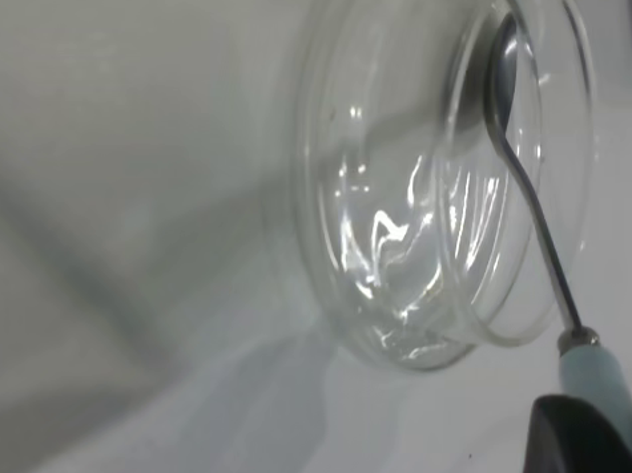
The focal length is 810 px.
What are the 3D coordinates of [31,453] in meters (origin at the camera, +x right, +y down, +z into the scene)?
(-0.039, 0.030, 0.111)

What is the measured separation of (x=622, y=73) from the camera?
0.944ft

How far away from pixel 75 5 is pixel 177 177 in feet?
0.096

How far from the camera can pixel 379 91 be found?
0.169 metres

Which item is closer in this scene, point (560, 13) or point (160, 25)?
point (160, 25)

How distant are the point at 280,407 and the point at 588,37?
16.9 centimetres

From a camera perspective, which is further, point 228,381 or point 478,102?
point 478,102

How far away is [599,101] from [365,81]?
13.8cm

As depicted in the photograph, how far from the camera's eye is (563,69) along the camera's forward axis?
24.7cm

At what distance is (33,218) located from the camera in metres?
0.109

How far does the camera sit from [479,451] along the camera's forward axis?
227 millimetres

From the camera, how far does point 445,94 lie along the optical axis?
0.190 m

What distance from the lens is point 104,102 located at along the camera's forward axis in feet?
0.383

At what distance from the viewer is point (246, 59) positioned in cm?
13.8

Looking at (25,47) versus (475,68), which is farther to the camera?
(475,68)

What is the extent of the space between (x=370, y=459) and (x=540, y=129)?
112 millimetres

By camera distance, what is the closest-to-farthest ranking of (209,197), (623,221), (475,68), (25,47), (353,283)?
(25,47)
(209,197)
(353,283)
(475,68)
(623,221)

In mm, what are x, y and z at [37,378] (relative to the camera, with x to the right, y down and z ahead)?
(-38, 19, 111)

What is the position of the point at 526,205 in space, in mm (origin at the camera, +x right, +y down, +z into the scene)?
(59, -9, 231)

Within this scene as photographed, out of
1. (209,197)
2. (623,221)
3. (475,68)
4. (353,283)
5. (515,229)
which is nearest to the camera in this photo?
(209,197)

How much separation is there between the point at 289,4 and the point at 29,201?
62 millimetres

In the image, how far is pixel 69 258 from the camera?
0.114 meters

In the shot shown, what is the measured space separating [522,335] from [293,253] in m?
0.115
